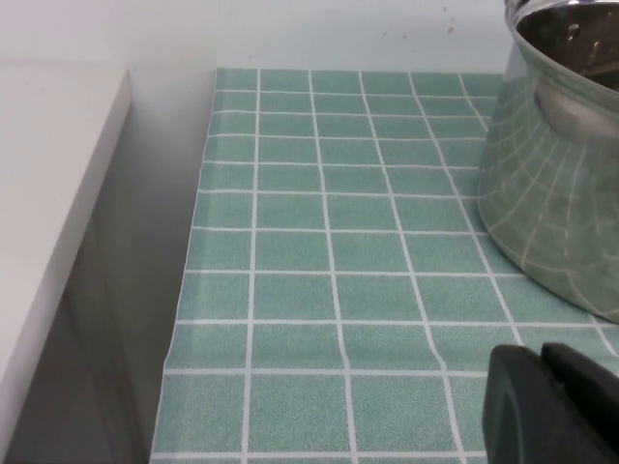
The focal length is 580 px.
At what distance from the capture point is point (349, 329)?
31.7 cm

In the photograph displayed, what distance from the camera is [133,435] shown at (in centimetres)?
84.5

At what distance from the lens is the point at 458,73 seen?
22.83 inches

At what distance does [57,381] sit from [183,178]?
317mm

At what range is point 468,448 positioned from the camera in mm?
266

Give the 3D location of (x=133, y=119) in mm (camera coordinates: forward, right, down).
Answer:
(594, -174, -123)

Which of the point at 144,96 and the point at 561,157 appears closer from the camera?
the point at 561,157

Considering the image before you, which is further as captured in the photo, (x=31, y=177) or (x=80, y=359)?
(x=80, y=359)

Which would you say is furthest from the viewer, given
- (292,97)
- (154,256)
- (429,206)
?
(154,256)

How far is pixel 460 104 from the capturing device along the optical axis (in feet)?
1.745

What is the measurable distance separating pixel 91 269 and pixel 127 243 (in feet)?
0.196

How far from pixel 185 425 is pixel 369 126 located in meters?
0.310

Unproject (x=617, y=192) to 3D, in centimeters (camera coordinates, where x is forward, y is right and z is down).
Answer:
(28.3, 15.0, -2.3)

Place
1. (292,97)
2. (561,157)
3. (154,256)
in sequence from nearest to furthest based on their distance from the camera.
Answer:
(561,157), (292,97), (154,256)

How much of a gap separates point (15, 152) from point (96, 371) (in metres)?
0.370

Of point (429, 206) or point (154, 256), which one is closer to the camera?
point (429, 206)

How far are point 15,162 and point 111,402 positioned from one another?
1.437ft

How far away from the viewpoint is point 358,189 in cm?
42.0

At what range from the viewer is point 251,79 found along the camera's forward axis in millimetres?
547

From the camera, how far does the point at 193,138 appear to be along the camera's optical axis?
0.612 m

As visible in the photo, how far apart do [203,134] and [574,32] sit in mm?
357

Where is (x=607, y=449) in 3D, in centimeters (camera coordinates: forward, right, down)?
(7.6, 3.9, 2.7)

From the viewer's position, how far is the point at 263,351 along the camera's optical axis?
30.1cm
